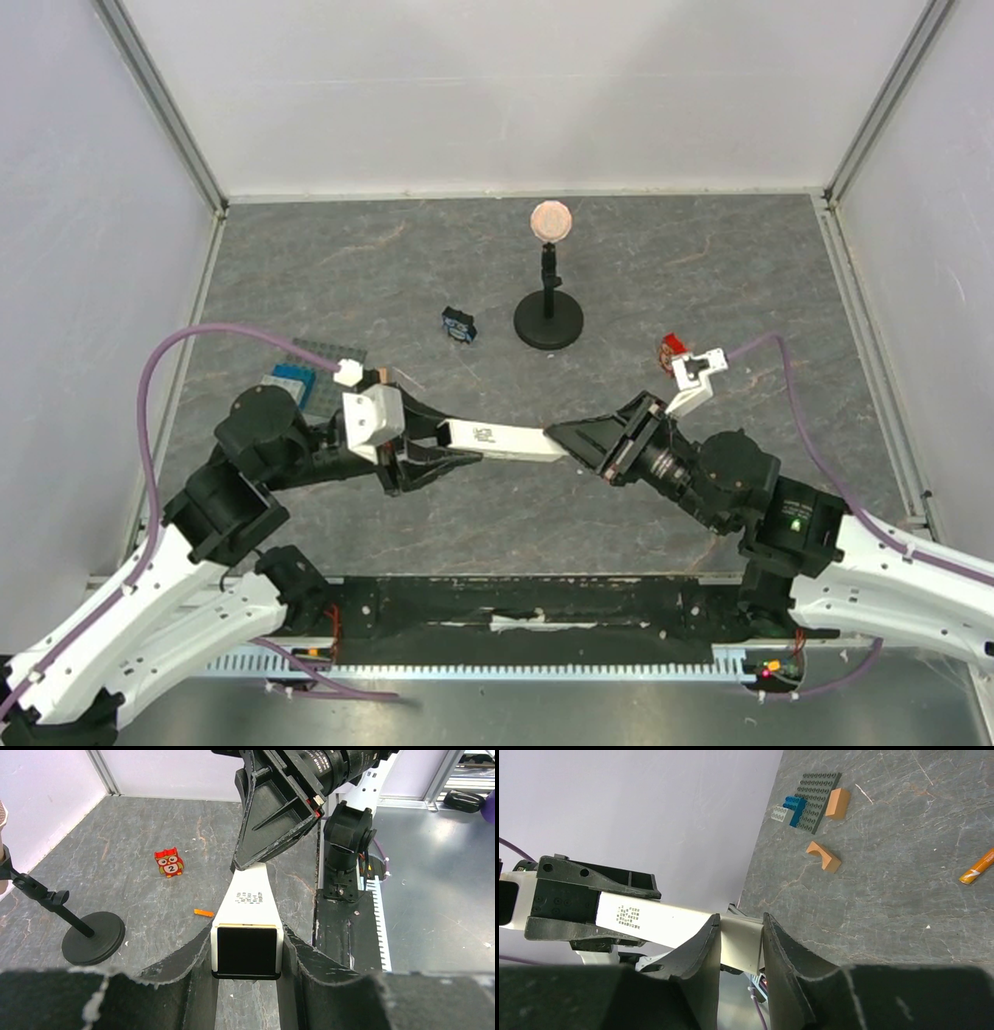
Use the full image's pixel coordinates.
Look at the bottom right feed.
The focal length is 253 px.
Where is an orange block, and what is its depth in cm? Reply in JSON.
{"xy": [837, 803], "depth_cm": 45.5}
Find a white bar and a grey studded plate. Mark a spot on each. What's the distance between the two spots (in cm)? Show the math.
White bar: pixel (661, 922), depth ≈ 17.5 cm
Grey studded plate: pixel (814, 799), depth ≈ 54.1 cm
Difference in the image plane ≈ 30.1 cm
Depth difference = 54.1 − 17.5 = 36.6 cm
Distance = √(difference in the image plane² + depth difference²) = √(30.1² + 36.6²) = 47.4 cm
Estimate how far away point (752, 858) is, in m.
0.769
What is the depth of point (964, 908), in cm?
27.0
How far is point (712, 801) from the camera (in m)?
0.745
